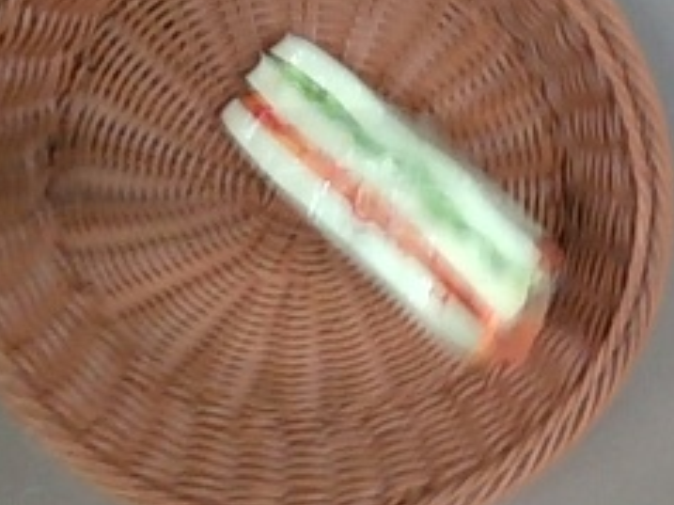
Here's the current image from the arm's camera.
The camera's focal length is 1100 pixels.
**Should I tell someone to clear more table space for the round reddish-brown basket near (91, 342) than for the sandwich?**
yes

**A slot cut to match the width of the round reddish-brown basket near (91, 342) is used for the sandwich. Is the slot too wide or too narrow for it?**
too wide

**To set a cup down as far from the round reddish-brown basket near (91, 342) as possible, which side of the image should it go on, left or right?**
right

